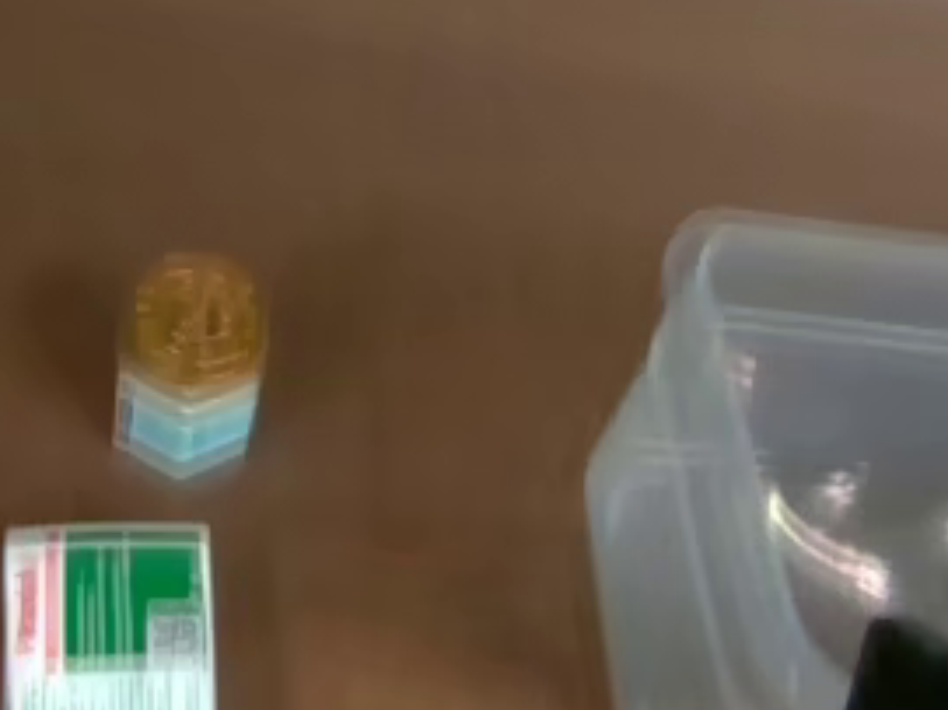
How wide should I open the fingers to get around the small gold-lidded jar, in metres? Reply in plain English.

Something like 0.038 m.

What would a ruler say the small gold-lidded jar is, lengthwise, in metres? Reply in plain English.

My estimate is 0.063 m.

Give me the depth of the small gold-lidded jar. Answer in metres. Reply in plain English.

Somewhere near 0.301 m.

